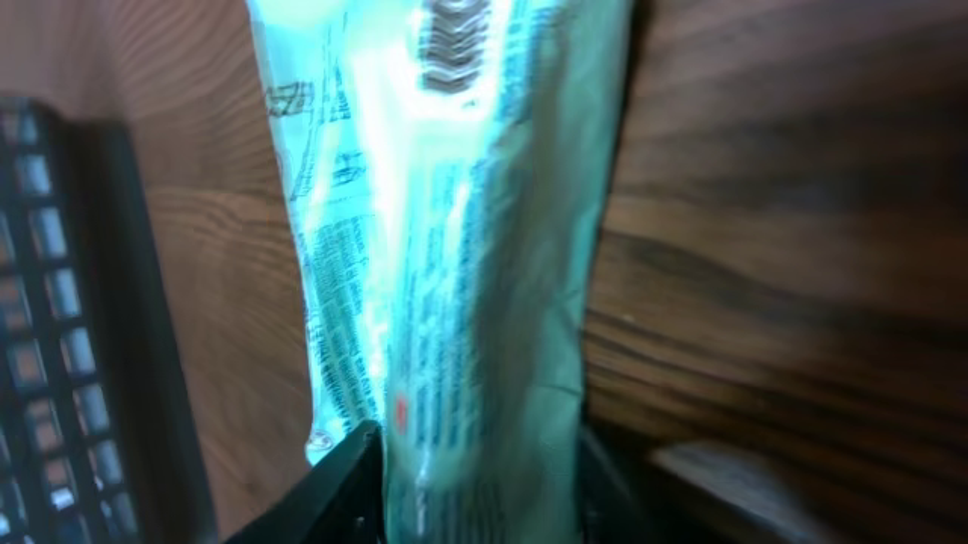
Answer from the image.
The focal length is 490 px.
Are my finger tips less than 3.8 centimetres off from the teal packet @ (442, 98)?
No.
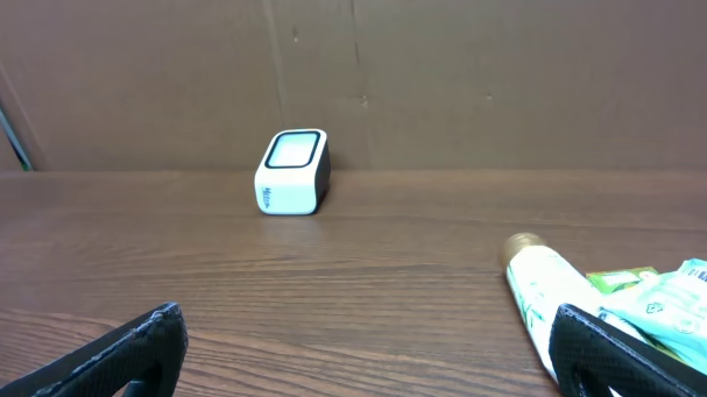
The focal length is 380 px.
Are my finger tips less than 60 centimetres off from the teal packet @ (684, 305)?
Yes.
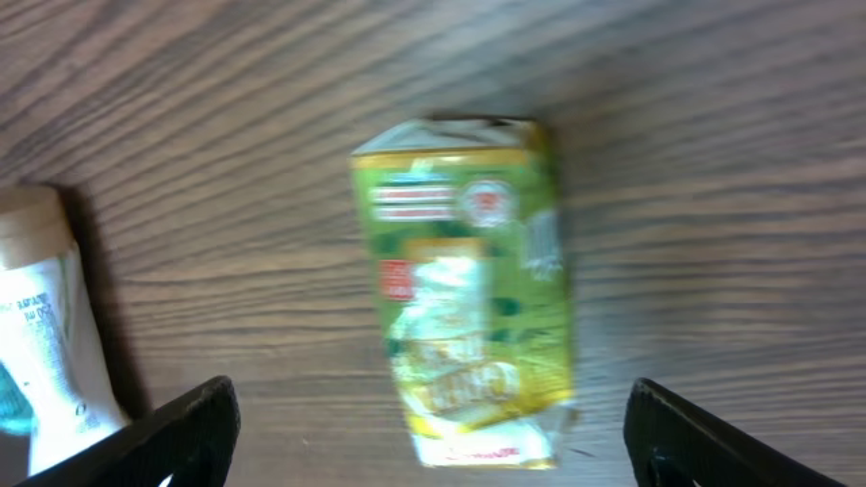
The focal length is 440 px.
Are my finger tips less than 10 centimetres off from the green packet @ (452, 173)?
Yes.
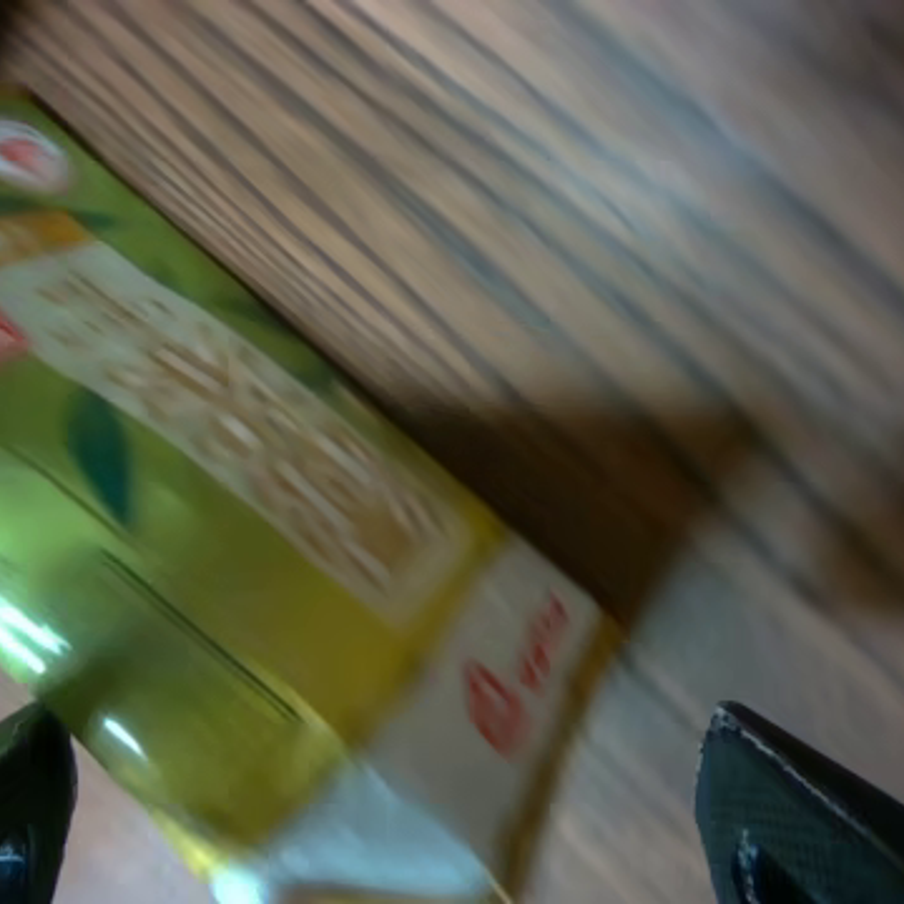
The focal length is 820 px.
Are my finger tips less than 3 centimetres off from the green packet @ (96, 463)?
No.
